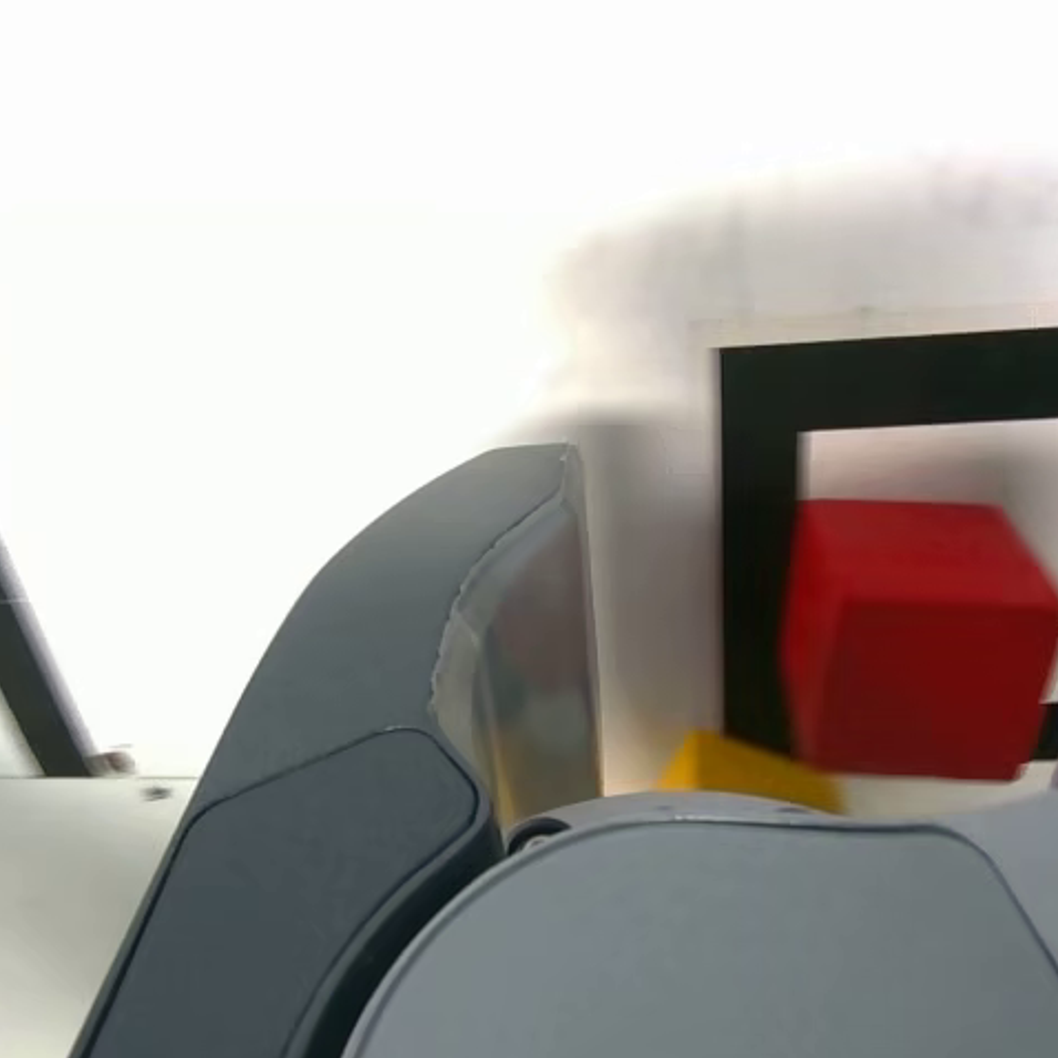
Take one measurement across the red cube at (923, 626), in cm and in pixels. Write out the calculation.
True span ≈ 5.3 cm
Edge pixels: (915, 773), (930, 506)
Span in pixels = √((930 - 915)² + (773 - 506)²) = 267 px
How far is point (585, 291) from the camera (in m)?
0.17
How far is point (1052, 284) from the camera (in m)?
0.16
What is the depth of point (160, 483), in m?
0.19
